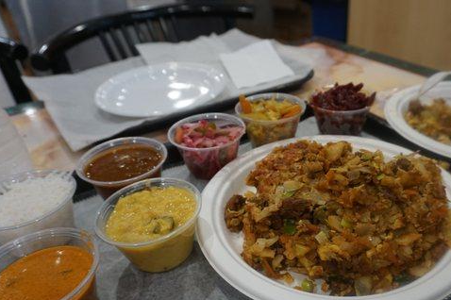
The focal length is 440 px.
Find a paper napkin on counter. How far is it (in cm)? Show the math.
Position in the image: (255, 64)
Opposite edges: (224, 65), (287, 65)
Size in the image = 287 − 224 = 63 px
Physical size ≈ 9.0 cm
Distance = focal length × physical size / size in the image = 440 × 9.0 / 63 = 62.9 cm
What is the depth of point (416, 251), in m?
0.33
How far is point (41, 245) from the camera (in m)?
0.33
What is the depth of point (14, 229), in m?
0.34
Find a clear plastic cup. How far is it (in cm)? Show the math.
Position in the image: (159, 246)
Opposite edges: (102, 205), (191, 251)
Size in the image = √((191 − 102)² + (251 − 205)²) = 100 px
Physical size ≈ 7.7 cm
Distance = focal length × physical size / size in the image = 440 × 7.7 / 100 = 33.9 cm
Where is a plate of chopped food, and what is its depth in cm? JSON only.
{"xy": [339, 228], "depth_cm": 33.9}
